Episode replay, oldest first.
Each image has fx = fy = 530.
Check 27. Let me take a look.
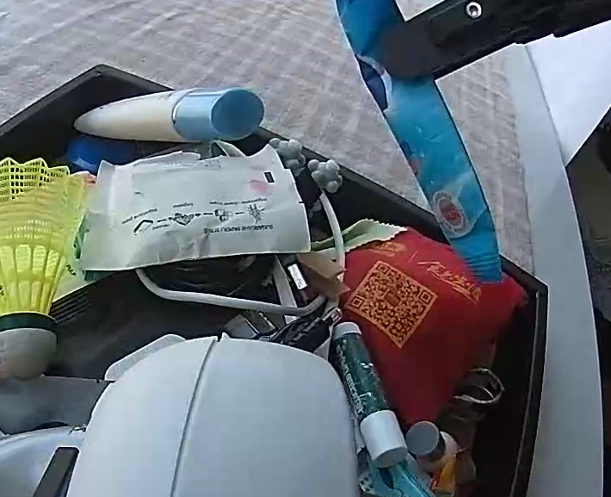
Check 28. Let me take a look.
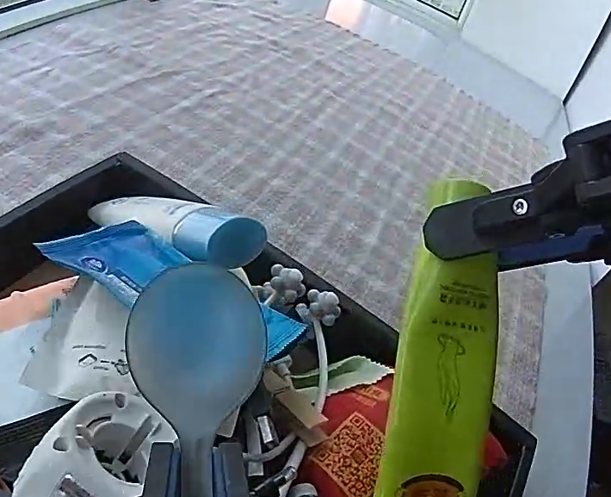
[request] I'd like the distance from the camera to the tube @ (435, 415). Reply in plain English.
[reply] From the lens, the tube @ (435, 415) is about 18.1 centimeters away.
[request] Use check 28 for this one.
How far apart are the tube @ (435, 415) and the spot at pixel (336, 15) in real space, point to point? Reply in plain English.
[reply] The distance of the tube @ (435, 415) from the spot at pixel (336, 15) is about 98.0 centimeters.
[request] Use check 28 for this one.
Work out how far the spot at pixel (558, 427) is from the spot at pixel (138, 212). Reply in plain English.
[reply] The direct distance between the spot at pixel (558, 427) and the spot at pixel (138, 212) works out to 37.0 centimeters.
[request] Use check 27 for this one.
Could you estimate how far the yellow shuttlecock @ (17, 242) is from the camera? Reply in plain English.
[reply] The z-distance from the camera to the yellow shuttlecock @ (17, 242) is 17.8 centimeters.
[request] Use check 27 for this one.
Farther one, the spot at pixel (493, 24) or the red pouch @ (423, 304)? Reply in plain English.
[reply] For the spot at pixel (493, 24) versus the red pouch @ (423, 304), the deeper object is the red pouch @ (423, 304).
